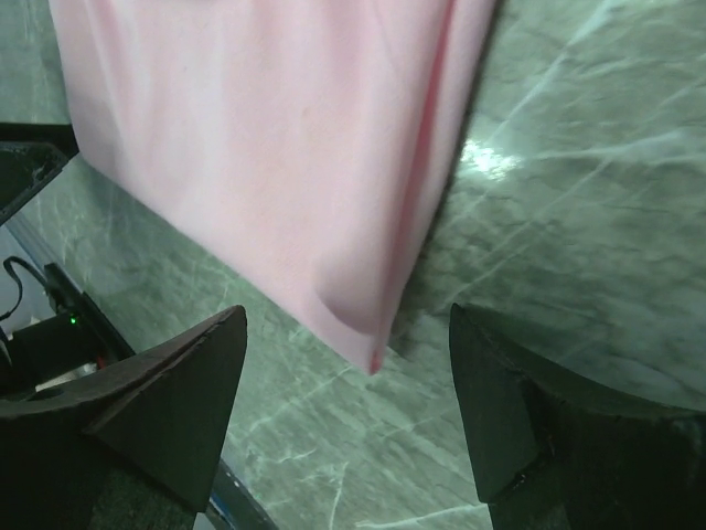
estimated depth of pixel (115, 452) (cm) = 7
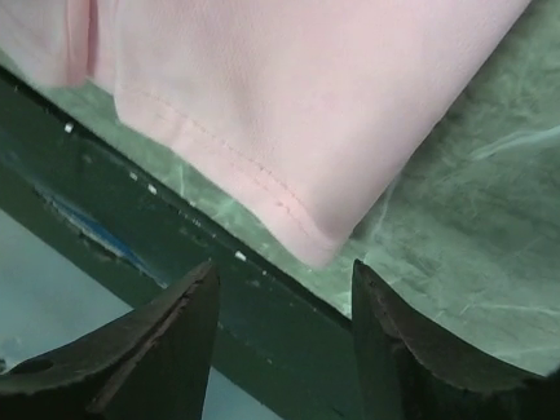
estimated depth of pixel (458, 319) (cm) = 19
